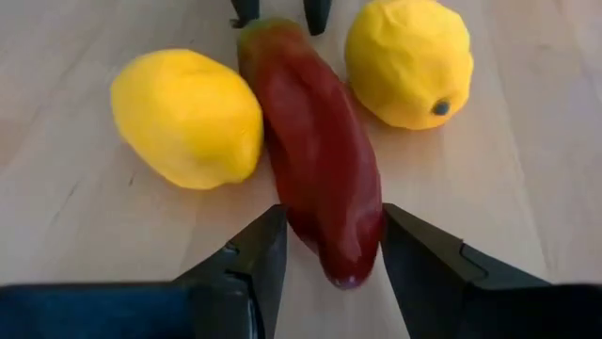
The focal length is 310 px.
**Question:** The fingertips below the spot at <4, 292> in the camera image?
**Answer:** No.

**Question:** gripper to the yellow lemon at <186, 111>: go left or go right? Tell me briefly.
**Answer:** Easy: left.

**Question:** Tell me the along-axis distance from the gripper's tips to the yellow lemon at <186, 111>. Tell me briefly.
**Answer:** Close to 6 mm.

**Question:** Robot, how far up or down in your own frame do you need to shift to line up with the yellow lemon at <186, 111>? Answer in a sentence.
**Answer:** Offset is 38 mm up.

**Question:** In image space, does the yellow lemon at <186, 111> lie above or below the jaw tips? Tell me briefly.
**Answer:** In the frame, the yellow lemon at <186, 111> is above the jaw tips.

